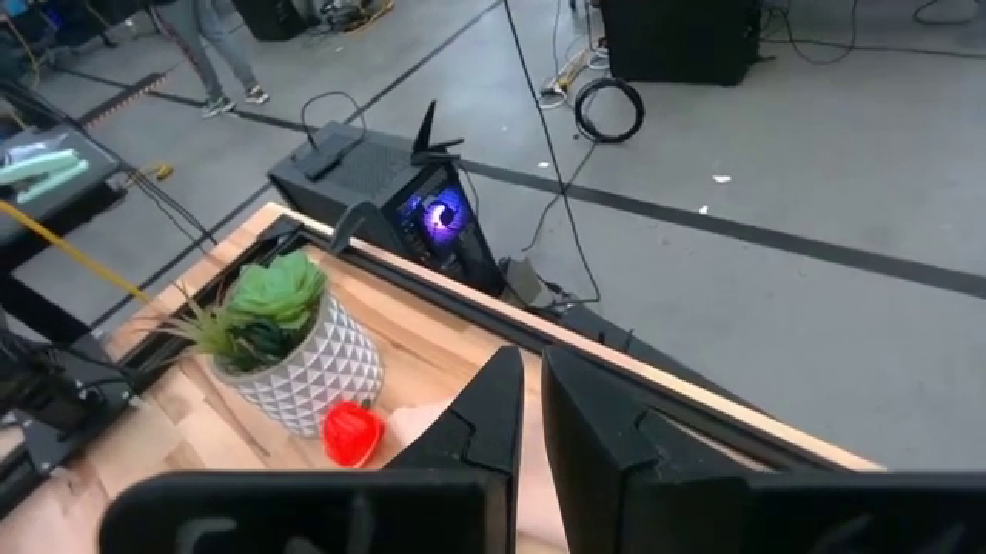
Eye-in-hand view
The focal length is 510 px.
1. To extend this photo's scene beyond the gripper, continuing away from the red fruit seen at (350, 428), should I add canvas on the left or right edge?
right
2. The potted plant should sit in the middle of the final image. Trimming is not allowed, only adding canvas: which side, right or left?
left
3. In a NumPy image array indexed as img[row, col] with row 0 at the top, is the row index of the red fruit seen at (350, 428) larger than that of the potted plant?
yes
